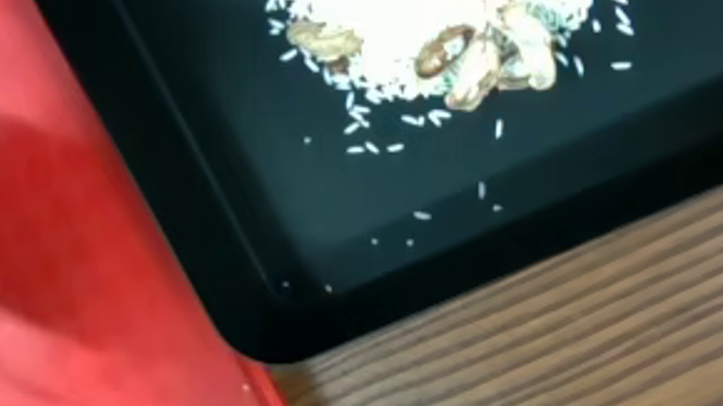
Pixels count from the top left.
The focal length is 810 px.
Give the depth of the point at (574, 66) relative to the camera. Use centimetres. ~29.1 cm.
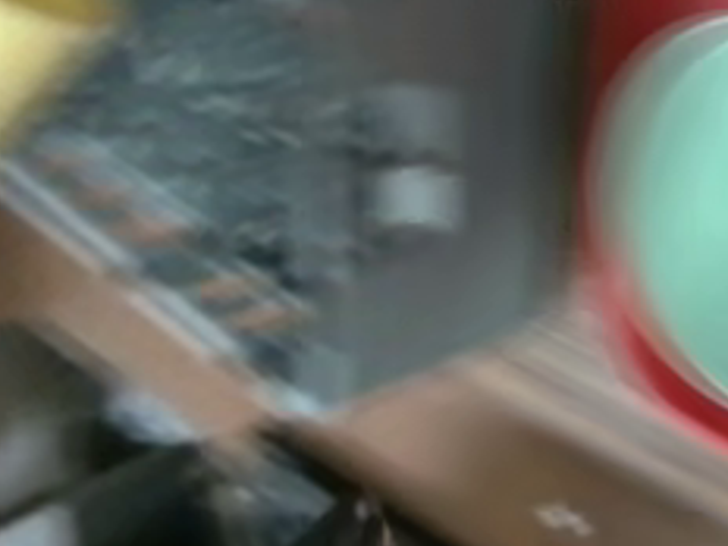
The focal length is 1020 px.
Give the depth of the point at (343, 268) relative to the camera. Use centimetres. ~35.9 cm.
